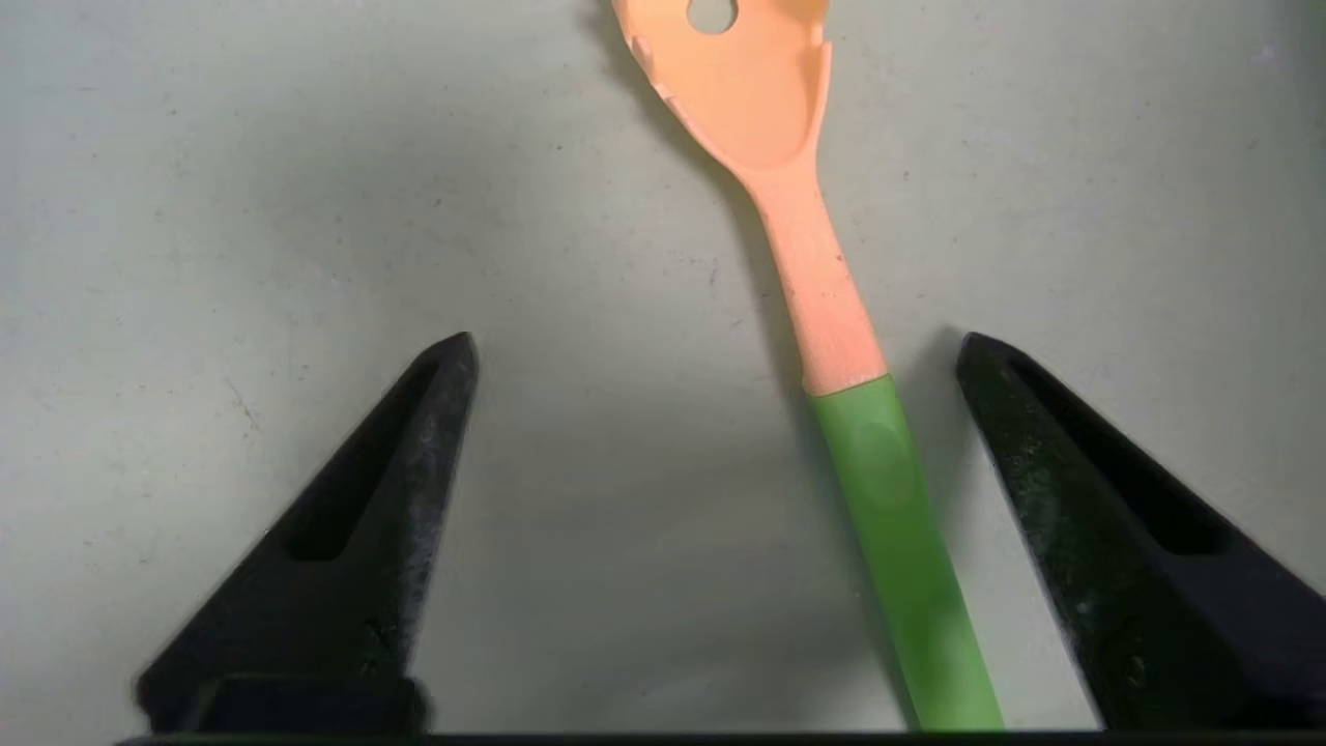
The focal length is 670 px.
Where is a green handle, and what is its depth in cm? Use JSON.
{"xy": [863, 421], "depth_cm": 11.5}
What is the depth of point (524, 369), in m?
0.132
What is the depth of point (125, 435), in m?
0.138
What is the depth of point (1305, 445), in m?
0.124
